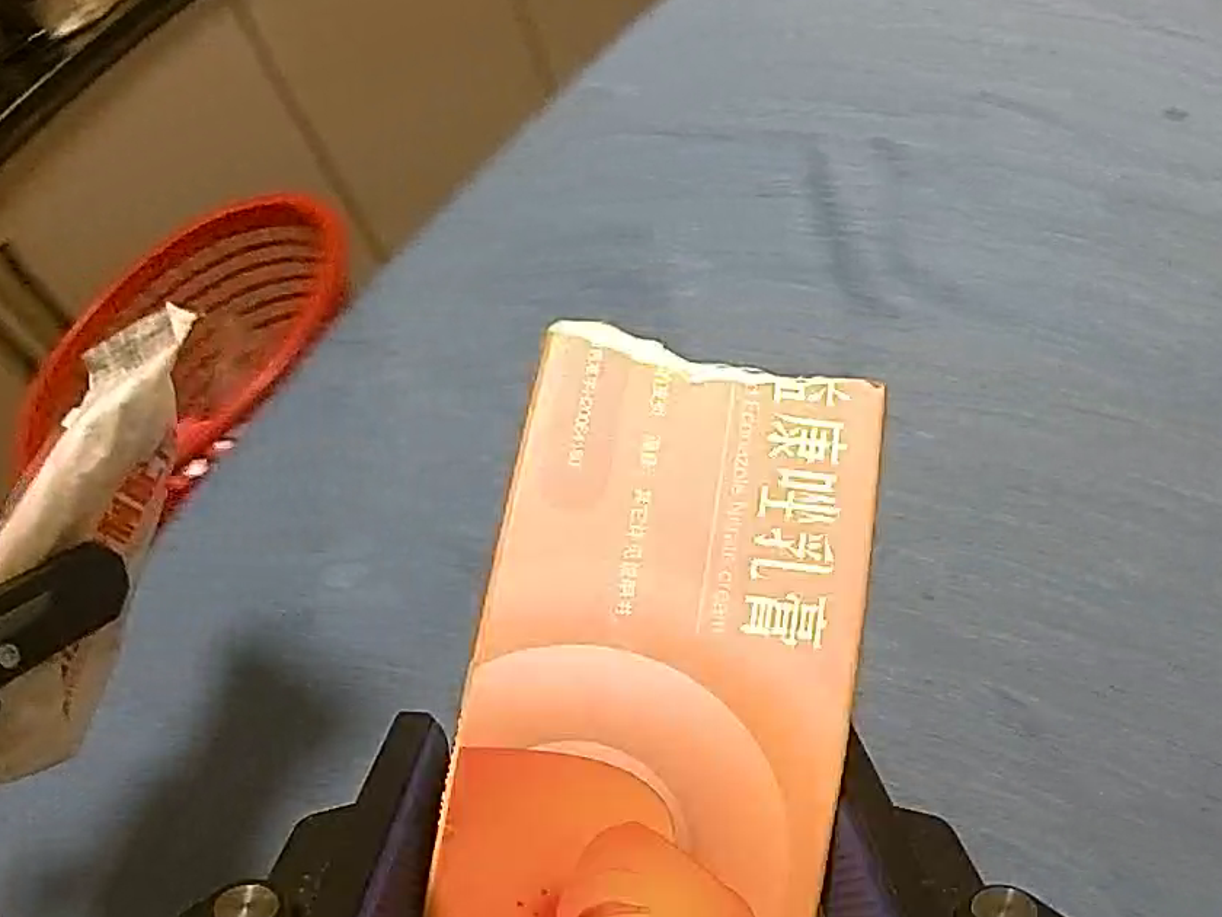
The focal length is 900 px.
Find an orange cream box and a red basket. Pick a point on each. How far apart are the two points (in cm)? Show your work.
Orange cream box: pixel (651, 735), depth: about 9.9 cm
Red basket: pixel (255, 270), depth: about 48.0 cm
Offset in the image plane: about 26.7 cm
Depth offset = 48.0 - 9.9 = 38.1 cm
Distance = sqrt(offset in the image plane^2 + depth offset^2) = sqrt(26.7^2 + 38.1^2) = 46.5 cm
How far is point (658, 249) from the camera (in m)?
0.338
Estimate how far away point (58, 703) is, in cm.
17.4
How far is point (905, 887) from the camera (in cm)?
8.0
